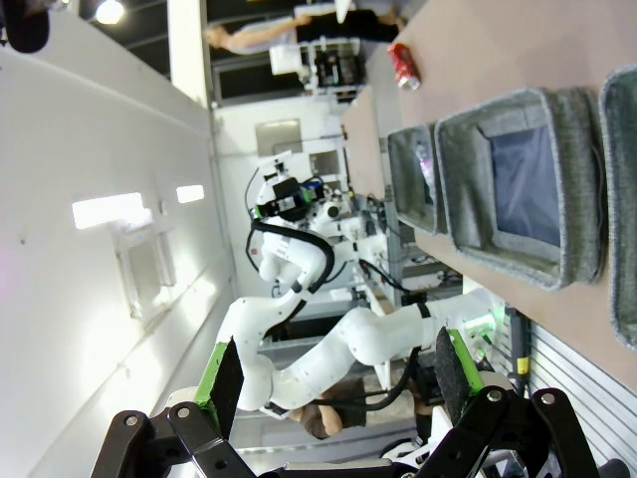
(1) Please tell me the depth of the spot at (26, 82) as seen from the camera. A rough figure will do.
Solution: 150 centimeters
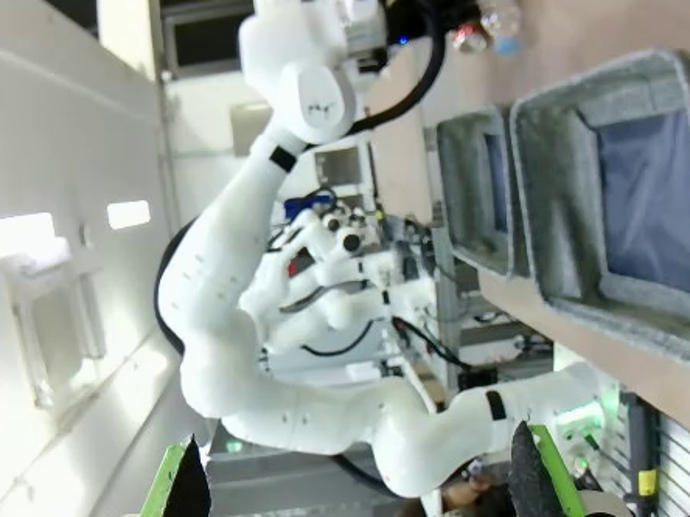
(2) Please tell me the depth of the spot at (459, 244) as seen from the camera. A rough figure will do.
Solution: 95 centimeters
